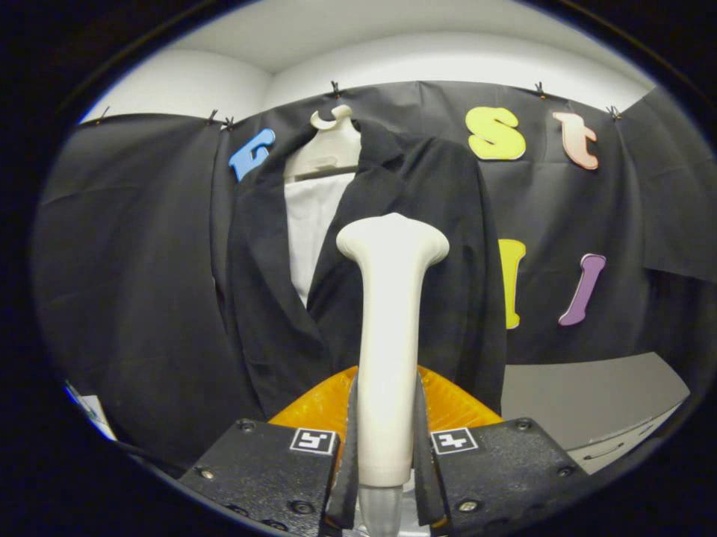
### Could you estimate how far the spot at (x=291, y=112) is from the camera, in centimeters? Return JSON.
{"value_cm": 79.1}

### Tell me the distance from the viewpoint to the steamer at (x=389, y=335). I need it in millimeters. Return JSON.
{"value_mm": 120}

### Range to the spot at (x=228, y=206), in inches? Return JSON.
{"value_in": 35.9}

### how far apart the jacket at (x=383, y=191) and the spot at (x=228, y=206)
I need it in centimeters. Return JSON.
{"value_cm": 91.2}

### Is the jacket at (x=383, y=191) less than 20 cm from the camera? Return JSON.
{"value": false}

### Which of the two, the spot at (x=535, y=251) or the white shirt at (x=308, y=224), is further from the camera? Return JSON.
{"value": "spot at (x=535, y=251)"}

